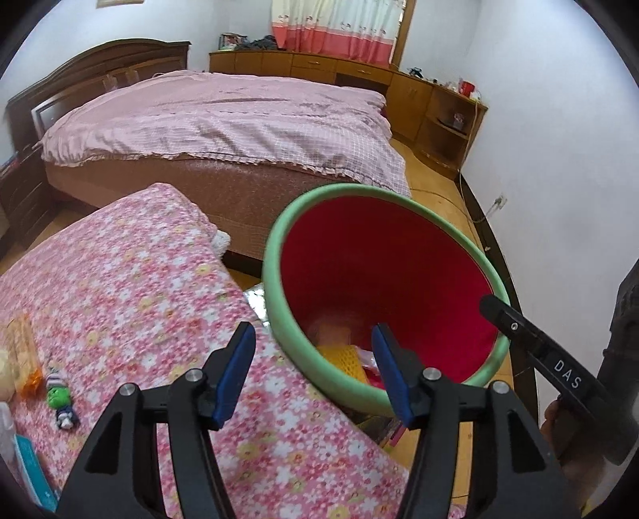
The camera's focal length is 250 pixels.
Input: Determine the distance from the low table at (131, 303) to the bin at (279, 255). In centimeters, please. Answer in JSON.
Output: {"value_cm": 13.5}
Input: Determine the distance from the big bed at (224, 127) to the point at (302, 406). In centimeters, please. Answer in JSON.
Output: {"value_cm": 72.2}
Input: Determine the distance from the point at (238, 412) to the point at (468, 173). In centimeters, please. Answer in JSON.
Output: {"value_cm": 218.8}
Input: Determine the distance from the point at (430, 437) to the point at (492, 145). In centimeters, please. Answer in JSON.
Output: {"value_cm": 199.8}
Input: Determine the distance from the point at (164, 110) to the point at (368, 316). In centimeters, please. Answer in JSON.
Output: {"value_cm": 120.2}
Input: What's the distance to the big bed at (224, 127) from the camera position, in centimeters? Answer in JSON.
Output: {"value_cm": 60.1}
